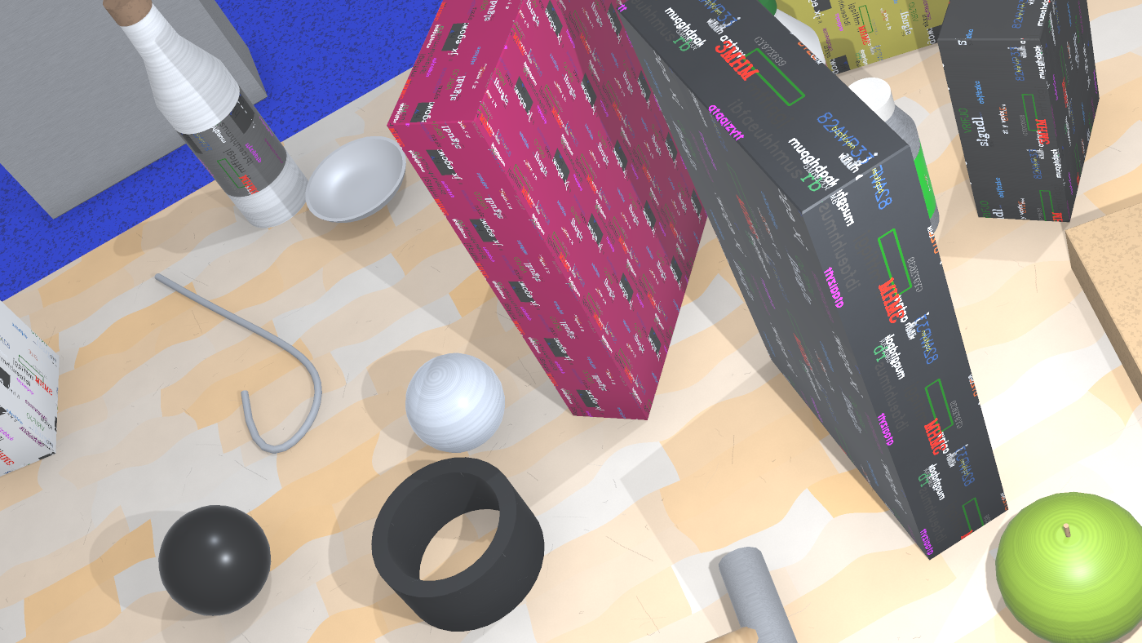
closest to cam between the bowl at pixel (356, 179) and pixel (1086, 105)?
pixel (1086, 105)

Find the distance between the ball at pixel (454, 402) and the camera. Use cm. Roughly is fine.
99 cm

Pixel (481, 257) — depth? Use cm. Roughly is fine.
89 cm

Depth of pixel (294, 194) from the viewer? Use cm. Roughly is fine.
124 cm

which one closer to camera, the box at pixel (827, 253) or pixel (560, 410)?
the box at pixel (827, 253)

